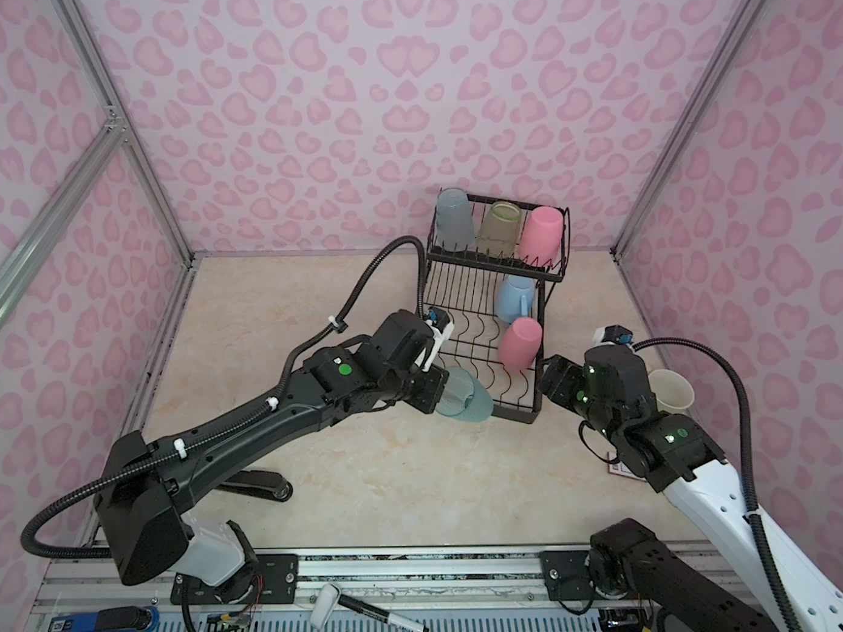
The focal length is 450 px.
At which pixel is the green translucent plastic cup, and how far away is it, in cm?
(495, 240), 93.8 cm
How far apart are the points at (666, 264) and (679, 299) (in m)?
0.091
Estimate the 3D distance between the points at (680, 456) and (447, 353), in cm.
54.0
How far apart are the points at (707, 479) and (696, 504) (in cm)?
2.9
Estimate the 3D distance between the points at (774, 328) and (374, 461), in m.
0.757
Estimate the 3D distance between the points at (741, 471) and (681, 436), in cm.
6.2
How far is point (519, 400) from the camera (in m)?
0.930
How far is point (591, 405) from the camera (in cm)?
62.7
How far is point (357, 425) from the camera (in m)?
0.920
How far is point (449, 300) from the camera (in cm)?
109.3
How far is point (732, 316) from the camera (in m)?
0.892
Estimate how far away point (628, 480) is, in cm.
84.9
